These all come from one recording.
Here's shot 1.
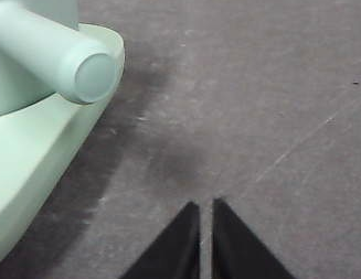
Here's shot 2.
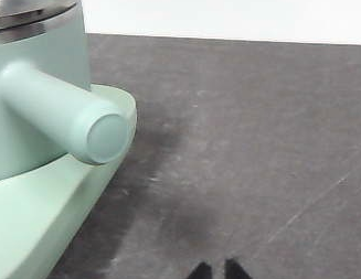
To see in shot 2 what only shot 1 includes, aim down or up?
down

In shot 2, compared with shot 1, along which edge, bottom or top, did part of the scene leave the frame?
bottom

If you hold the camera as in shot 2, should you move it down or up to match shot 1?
down

